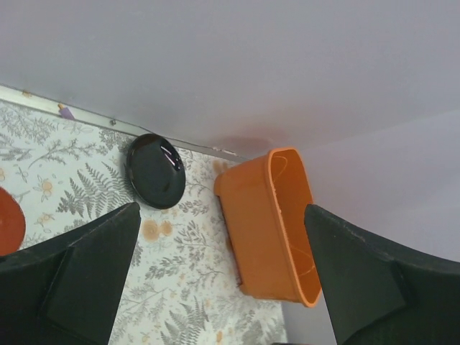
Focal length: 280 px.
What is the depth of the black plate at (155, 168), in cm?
53.8
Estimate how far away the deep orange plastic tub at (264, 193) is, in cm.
63.7
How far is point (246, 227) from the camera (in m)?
0.665
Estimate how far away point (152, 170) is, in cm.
54.6
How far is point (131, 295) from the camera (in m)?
0.455
